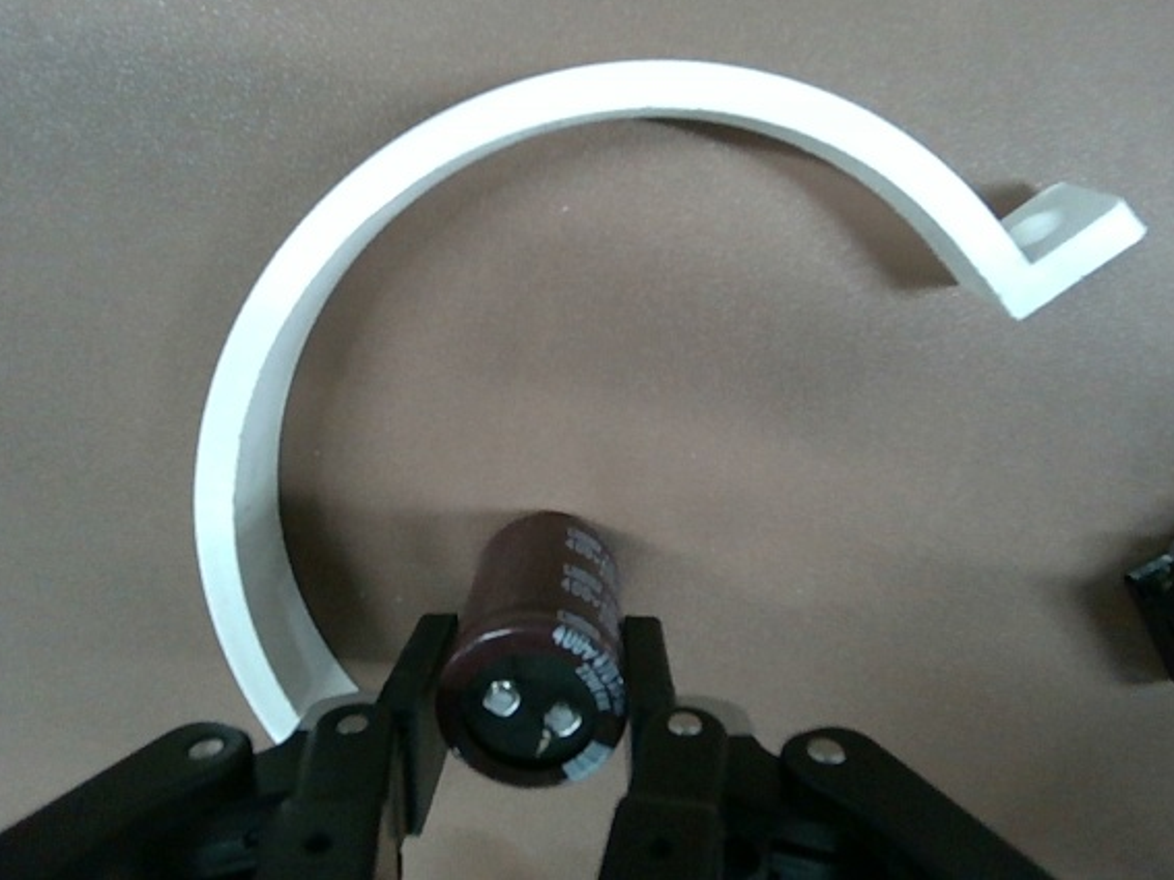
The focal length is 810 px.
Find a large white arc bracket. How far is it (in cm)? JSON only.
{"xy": [1021, 259], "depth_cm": 12.9}
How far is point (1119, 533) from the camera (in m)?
0.172
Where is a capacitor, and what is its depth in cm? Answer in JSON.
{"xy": [533, 694], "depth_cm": 12.9}
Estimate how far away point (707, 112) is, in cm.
12.7
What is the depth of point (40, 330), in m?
0.152
